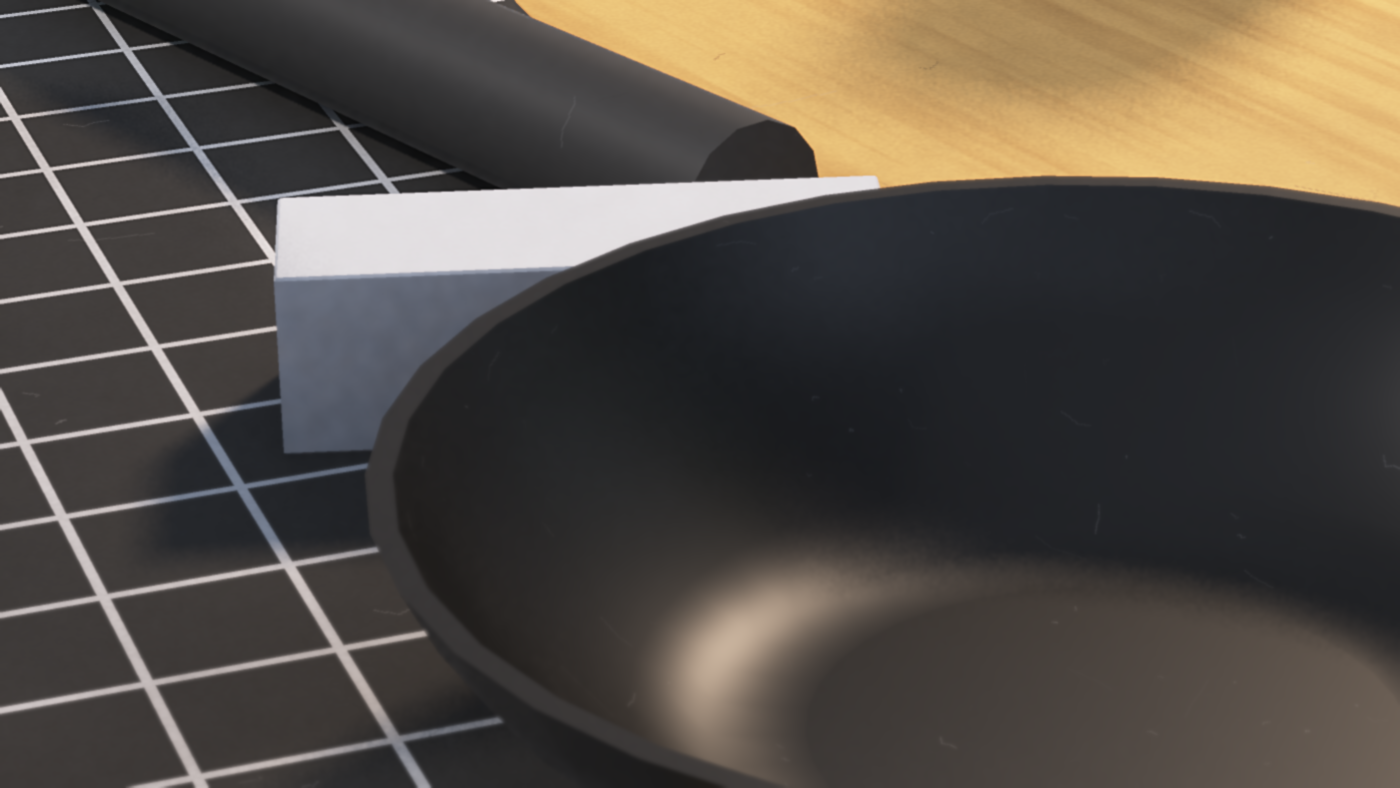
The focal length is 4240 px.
- If I'm looking through this camera, how far away is the spot at [564, 237]? I need it in mm. Digits only.
= 548
- does the camera sit more than 1000 millimeters from the spot at [1162, 268]
= No
- The spot at [319, 599]: less than 310 millimeters from camera?
= No
